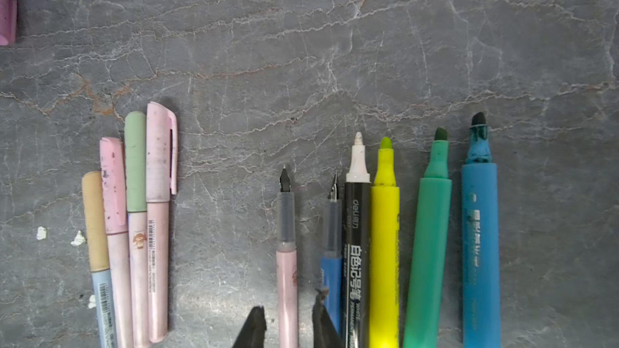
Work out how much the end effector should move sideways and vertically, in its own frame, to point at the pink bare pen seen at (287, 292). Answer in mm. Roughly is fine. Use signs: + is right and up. [2, -24]
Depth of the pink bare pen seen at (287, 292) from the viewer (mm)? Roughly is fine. 135
